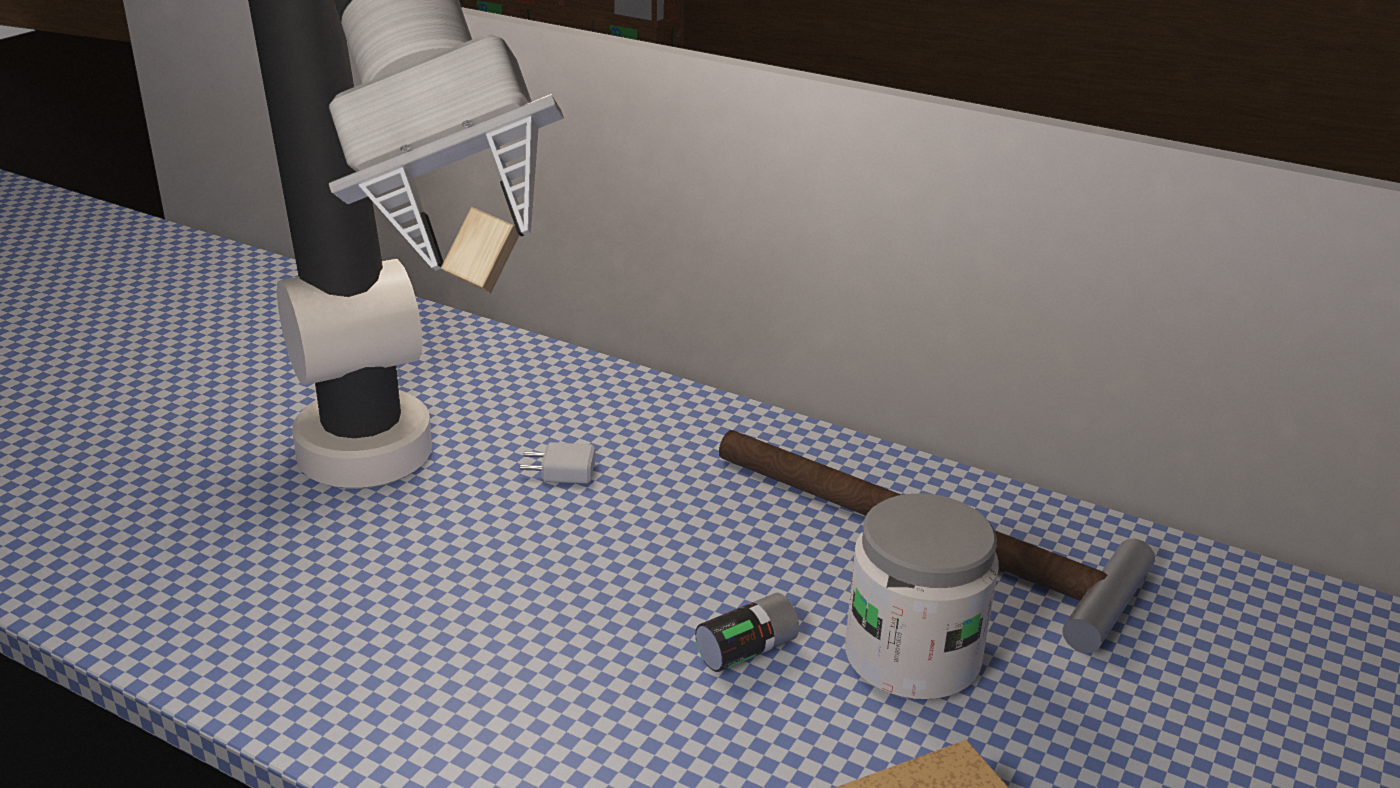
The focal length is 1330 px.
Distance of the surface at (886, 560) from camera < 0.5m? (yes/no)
No.
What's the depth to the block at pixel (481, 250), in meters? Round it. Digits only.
0.67
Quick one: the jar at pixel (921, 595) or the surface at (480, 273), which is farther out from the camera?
jar at pixel (921, 595)
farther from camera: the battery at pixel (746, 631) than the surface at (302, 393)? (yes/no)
No.
